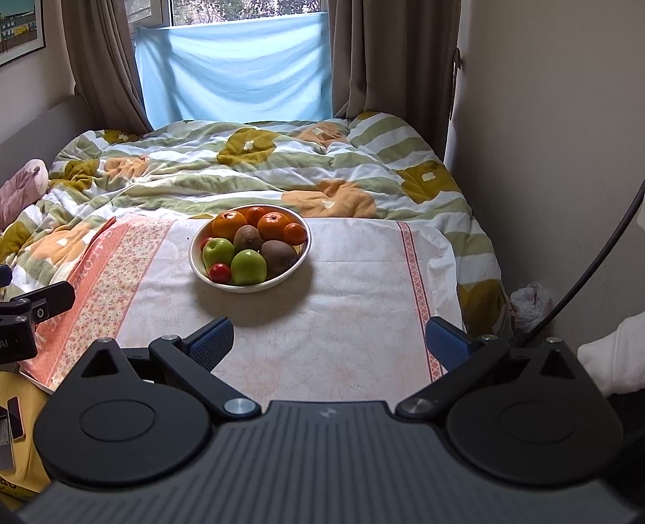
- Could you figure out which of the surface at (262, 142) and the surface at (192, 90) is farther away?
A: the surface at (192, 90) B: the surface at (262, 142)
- A
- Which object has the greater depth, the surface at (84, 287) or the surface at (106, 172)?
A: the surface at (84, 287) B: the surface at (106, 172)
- B
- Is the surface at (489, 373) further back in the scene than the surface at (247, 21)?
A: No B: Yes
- A
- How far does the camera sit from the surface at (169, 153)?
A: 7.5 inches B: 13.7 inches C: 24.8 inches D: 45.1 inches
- D
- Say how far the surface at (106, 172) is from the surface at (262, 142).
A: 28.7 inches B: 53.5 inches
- A
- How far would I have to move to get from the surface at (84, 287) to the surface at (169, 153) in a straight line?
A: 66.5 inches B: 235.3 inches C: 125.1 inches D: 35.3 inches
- D
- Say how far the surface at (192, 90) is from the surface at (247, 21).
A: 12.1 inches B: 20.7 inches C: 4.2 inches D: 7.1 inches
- B
